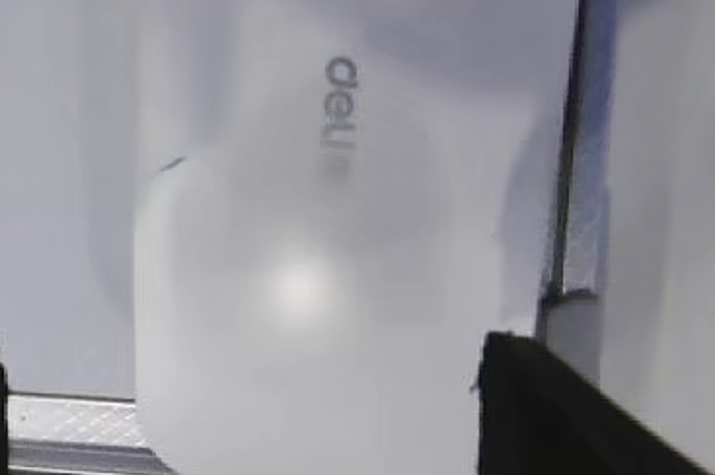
Say how the jaws should travel, in their own frame, to arrive at the eraser at <328, 271>. Give it in centimeters. Roughly is fine. Count left and up and forward as positive.
Answer: [-1, 0, 3]
